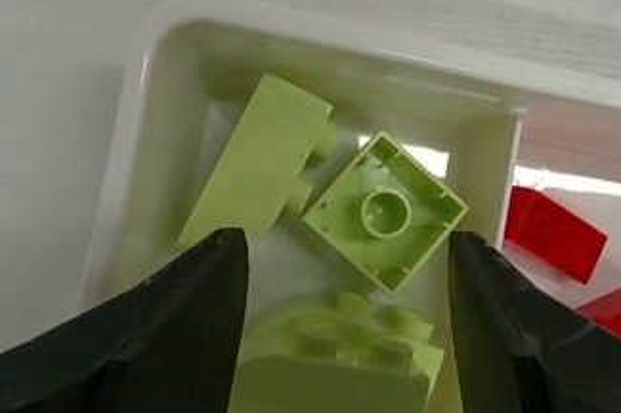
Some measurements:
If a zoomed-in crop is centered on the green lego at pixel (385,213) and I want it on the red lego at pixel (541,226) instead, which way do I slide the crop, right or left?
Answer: right
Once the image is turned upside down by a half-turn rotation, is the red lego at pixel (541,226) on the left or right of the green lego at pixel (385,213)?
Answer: left
